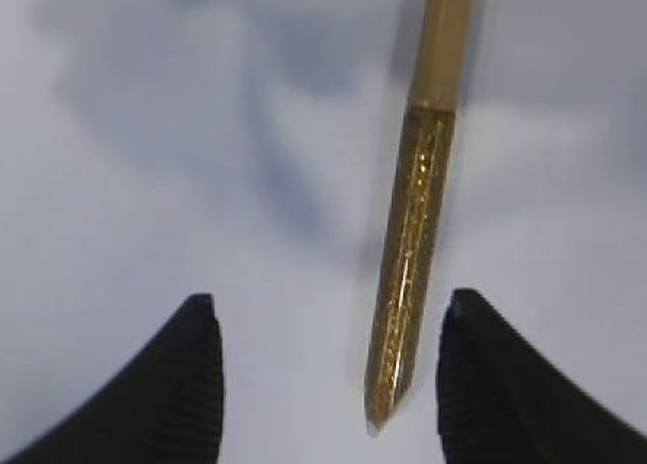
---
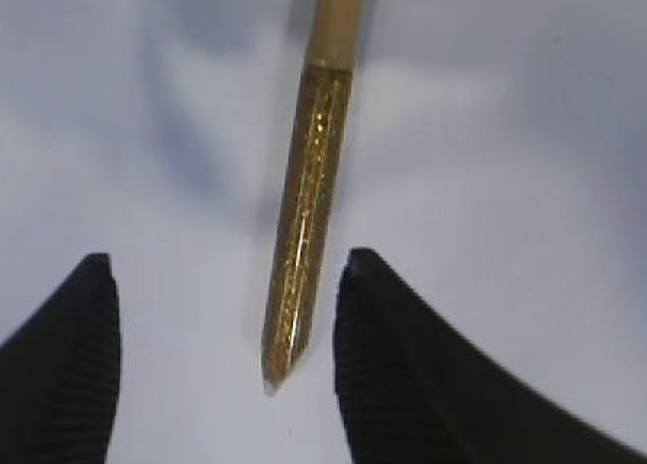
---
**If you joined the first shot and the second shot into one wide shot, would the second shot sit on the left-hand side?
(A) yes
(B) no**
B

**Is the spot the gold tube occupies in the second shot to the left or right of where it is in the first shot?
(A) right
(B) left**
B

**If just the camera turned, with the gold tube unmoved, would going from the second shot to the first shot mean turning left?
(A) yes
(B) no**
A

